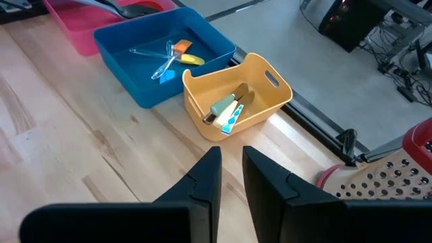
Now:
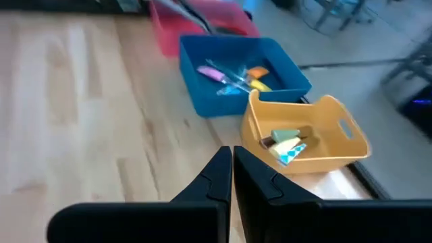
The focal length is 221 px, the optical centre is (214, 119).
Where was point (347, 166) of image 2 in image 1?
[280, 108]
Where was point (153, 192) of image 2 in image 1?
[129, 195]
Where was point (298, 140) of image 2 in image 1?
[236, 102]
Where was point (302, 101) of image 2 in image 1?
[232, 62]
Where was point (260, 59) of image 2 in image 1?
[182, 29]
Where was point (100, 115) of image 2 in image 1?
[43, 144]
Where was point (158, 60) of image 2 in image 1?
[79, 63]
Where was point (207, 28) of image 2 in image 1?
[116, 10]
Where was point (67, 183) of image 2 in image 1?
hidden
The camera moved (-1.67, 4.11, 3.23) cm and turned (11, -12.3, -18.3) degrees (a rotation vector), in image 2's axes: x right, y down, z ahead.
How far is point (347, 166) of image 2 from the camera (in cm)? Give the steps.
Same point in image 1: (280, 108)
Lens distortion: small
Without the rotation = (280, 108) rotated by (-11, 12.3, 18.3) degrees = (330, 183)
Parallax in x = 330 - 347 = -17 px
Pixels from centre = 330 - 214 = 116 px
Depth = (focal length * move right - pixels from centre * move ahead) / parallax = (221 * (-1.67) - 116 * 3.23) / (-17) = (-369.07 - 374.68) / (-17) = -743.75 / (-17) = 43.8 cm
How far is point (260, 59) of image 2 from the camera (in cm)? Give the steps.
Same point in image 1: (182, 29)
Lens distortion: small
Without the rotation = (182, 29) rotated by (-11, 12.3, 18.3) degrees = (251, 77)
Parallax in y = 77 - 59 = 18 px
Pixels from centre = 77 - 119 = -42 px
Depth = (focal length * move down - pixels from centre * move ahead) / parallax = (221 * 4.11 - (-42) * 3.23) / 18 = (908.31 - (-135.66)) / 18 = 1043.97 / 18 = 58.0 cm
